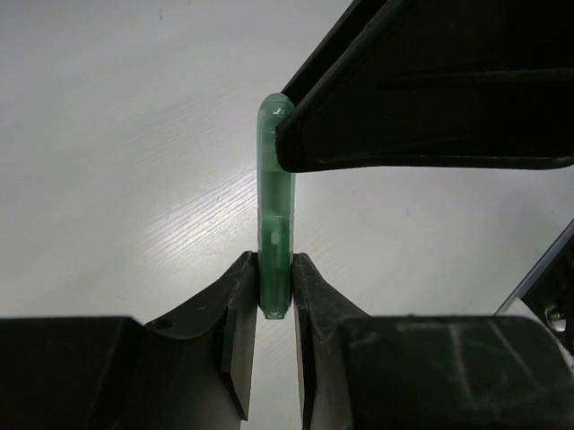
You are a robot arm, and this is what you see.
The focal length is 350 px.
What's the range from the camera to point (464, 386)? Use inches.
1.2 inches
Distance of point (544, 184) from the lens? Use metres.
0.460 metres
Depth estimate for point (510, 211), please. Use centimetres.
43.0 centimetres
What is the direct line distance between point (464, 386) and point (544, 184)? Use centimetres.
54.1 centimetres
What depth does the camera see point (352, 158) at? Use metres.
0.102 metres
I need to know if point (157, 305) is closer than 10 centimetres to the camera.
nope
